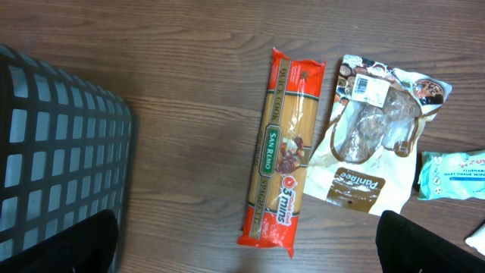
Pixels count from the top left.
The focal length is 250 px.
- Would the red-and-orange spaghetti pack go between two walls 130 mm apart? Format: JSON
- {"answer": true}
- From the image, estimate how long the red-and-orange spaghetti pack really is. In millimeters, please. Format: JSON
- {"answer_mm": 285}
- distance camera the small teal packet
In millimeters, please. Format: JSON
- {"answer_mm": 355}
